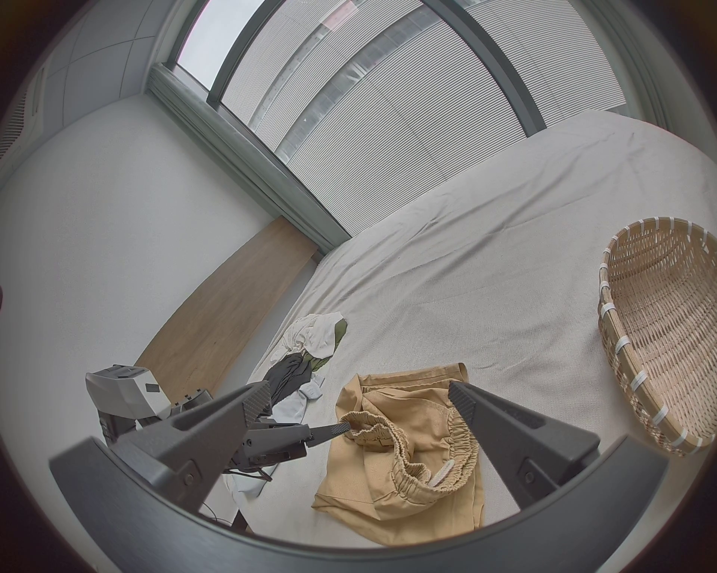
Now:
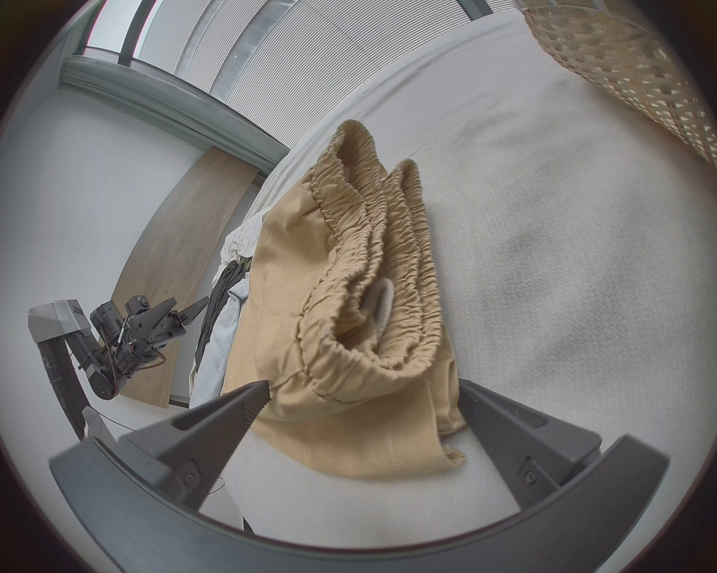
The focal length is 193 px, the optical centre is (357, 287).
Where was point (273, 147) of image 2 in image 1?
[334, 230]
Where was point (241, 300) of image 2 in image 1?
[309, 400]
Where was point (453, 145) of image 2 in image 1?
[515, 376]
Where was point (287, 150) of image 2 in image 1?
[347, 236]
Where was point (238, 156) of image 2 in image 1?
[303, 231]
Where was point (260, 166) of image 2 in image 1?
[320, 244]
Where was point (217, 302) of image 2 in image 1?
[279, 387]
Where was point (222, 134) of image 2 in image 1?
[293, 209]
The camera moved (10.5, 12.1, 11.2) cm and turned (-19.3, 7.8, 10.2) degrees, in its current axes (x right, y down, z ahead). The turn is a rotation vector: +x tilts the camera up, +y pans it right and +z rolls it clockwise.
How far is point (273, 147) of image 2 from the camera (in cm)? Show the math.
Same point in image 1: (334, 230)
Lens distortion: too large to triangulate
Depth by eye ≈ 102.1 cm
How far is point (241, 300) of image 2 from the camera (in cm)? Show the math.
Same point in image 1: (309, 400)
Lens distortion: too large to triangulate
Depth by eye ≈ 38.8 cm
